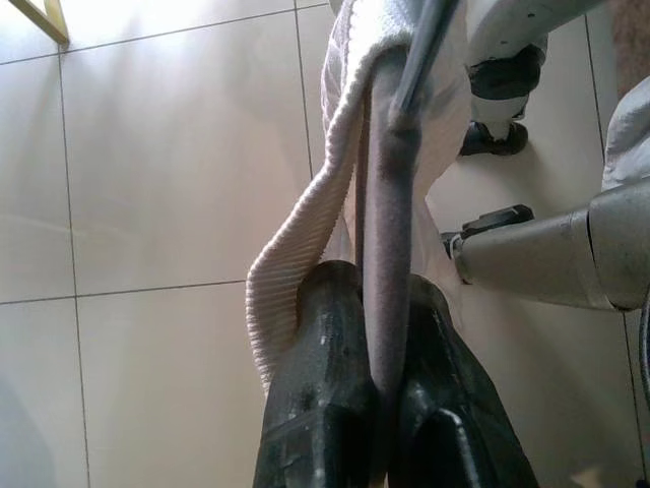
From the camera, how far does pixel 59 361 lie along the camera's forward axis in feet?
2.970

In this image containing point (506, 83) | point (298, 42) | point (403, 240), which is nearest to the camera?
point (403, 240)

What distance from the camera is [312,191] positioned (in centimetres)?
7.8

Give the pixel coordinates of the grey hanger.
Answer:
[383,194]

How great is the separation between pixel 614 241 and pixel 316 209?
0.256 meters

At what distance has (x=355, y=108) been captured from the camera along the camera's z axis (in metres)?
0.068

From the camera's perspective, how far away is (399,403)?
0.060m

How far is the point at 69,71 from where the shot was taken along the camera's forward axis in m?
0.915

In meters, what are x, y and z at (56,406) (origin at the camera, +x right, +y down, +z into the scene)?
(-0.604, 0.358, 0.904)

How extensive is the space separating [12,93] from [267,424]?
119.4cm

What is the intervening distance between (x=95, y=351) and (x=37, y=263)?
24.4 cm

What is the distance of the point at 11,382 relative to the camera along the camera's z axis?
3.028 feet

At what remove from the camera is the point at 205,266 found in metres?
0.860

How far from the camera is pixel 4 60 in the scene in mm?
940

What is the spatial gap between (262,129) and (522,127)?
50.4cm

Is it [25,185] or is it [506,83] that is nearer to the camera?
[506,83]

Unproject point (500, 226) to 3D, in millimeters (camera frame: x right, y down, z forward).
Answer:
(185, -20, 439)

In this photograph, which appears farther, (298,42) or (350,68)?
(298,42)
